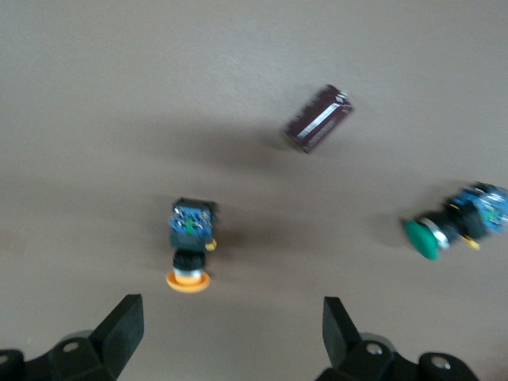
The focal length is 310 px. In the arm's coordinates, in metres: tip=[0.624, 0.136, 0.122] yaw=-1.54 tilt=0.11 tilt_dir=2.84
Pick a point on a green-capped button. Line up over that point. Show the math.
Green-capped button: at (448, 226)
Spot straight below the gripper: (248, 224)
Gap right in the image ≈ 0.172 m
Gap up in the image ≈ 0.006 m
Image right, in the arm's axes = (cos(yaw), sin(yaw)) = (cos(-1.54), sin(-1.54)) = (0.031, -1.000)
Image up, in the arm's axes = (-sin(yaw), cos(yaw)) = (1.000, 0.031)
Move = gap right · image right + gap up · image up = 0.172 · (0.031, -1.000) + 0.006 · (1.000, 0.031) = (0.011, -0.172) m
Goal = tip + move = (0.624, 0.136) + (0.011, -0.172) = (0.635, -0.036) m
Length of the move = √(0.011² + (-0.172)²) = 0.172 m
Lined up before moving (within 0.02 m)? 0.172 ≥ 0.02, so no
